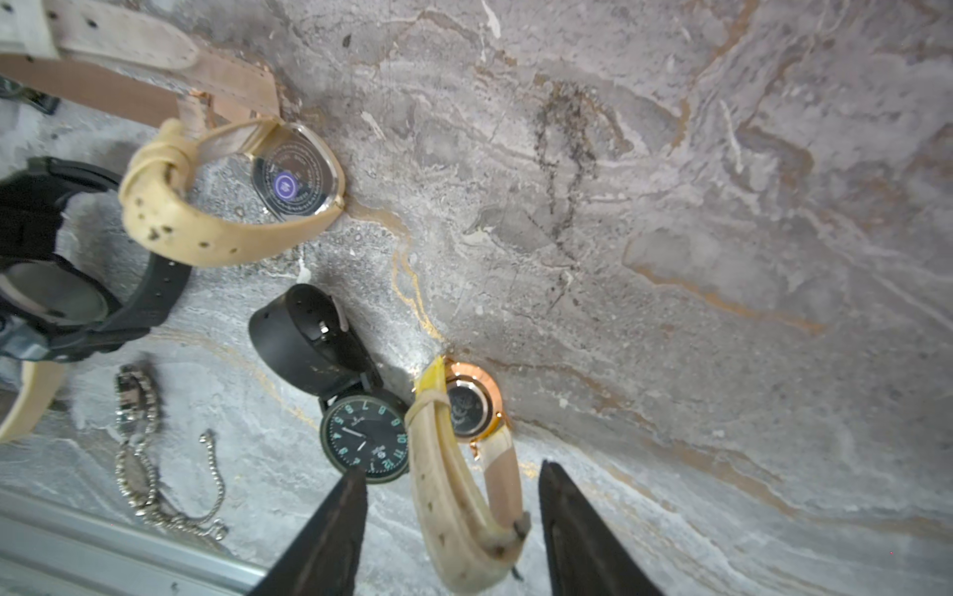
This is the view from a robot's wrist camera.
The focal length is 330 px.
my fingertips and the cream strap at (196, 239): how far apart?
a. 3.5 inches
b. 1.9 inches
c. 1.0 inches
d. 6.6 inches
a
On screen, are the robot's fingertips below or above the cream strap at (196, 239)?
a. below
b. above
a
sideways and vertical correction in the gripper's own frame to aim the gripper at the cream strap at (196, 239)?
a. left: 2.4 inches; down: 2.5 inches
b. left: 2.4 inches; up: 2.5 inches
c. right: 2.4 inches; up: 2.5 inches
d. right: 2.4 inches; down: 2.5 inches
b
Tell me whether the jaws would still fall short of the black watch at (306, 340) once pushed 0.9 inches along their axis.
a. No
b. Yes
b
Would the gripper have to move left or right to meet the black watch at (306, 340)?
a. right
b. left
b
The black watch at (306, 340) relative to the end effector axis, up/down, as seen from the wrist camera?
up: 0.7 inches
